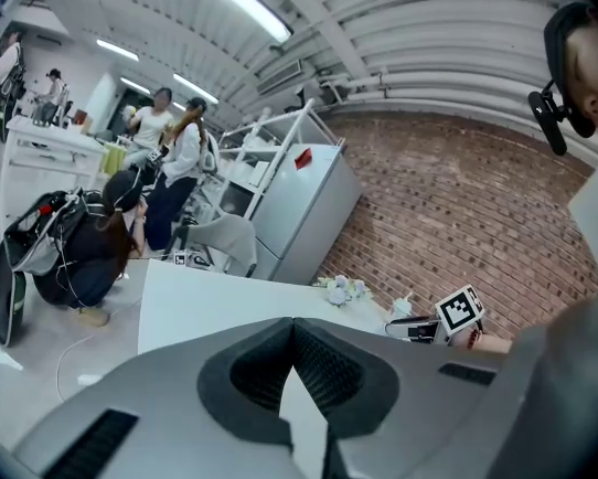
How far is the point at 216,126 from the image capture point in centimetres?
430.3

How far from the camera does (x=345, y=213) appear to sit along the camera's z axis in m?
1.381

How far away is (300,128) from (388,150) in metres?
0.913

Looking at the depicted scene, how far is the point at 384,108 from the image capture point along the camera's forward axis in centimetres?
149.0

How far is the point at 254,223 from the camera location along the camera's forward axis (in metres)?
1.381

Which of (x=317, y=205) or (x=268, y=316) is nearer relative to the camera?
(x=268, y=316)

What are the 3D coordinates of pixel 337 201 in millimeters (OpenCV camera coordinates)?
(289, -287, 1231)

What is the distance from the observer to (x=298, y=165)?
1.175m

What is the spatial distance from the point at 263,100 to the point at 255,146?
1.660 m

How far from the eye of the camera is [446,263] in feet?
3.075

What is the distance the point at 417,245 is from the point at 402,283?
0.971 ft

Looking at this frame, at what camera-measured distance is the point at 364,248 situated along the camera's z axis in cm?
134.8

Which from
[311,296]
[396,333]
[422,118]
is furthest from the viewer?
[422,118]

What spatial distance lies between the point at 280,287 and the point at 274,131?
84.02 inches

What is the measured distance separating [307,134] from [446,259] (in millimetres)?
1711

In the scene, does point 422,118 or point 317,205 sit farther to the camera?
point 422,118

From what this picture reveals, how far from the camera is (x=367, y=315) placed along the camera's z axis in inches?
29.99

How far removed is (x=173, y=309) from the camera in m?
0.244

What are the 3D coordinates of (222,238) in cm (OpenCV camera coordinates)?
(-52.4, -0.2, 107.7)

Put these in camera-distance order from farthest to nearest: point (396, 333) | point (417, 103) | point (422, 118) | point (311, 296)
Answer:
point (422, 118) > point (417, 103) > point (311, 296) > point (396, 333)

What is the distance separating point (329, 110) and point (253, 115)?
1.367 m

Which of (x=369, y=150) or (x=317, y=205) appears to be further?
(x=369, y=150)

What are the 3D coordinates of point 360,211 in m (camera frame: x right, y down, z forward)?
(0.553, -0.252, 1.455)
